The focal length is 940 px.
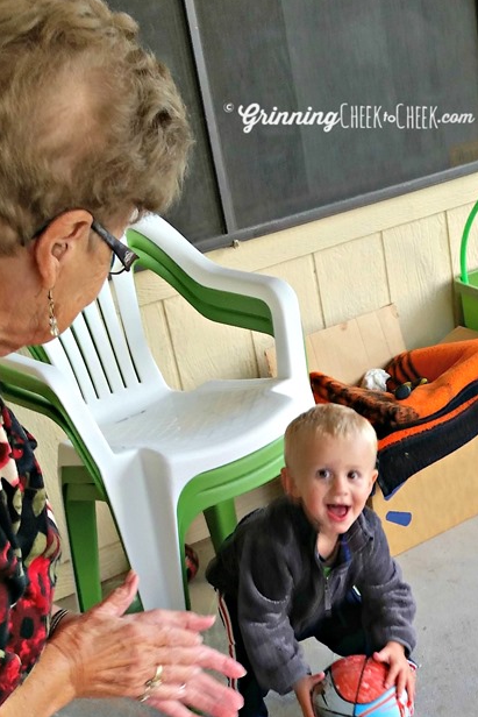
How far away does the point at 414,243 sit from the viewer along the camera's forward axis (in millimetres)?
3204

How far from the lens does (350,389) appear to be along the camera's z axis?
2.80m

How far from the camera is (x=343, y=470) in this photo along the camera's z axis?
186cm

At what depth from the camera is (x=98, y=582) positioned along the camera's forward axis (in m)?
2.45

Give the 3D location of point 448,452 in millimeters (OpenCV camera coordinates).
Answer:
(576, 258, 2582)

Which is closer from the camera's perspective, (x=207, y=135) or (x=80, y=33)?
(x=80, y=33)

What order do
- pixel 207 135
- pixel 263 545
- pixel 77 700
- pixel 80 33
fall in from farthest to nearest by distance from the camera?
pixel 207 135, pixel 77 700, pixel 263 545, pixel 80 33

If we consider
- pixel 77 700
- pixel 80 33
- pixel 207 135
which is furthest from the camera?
pixel 207 135

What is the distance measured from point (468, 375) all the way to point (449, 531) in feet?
1.51

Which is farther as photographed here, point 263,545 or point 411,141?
point 411,141

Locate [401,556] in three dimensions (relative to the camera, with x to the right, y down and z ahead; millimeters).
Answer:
(462, 563, 2656)

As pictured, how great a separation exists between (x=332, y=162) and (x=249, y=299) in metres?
0.77

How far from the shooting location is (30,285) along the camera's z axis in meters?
1.19

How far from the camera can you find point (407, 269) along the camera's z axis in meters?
3.21

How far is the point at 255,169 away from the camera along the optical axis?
281cm

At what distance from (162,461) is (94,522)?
486 mm

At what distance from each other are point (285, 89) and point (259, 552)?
4.93 ft

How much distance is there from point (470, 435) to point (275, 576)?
954 millimetres

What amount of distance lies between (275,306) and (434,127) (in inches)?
46.7

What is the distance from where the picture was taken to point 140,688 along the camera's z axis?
1.31 meters

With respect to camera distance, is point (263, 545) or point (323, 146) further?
point (323, 146)

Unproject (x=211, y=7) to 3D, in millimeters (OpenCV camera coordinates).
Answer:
(-78, -976, 2641)

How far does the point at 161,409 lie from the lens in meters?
2.49
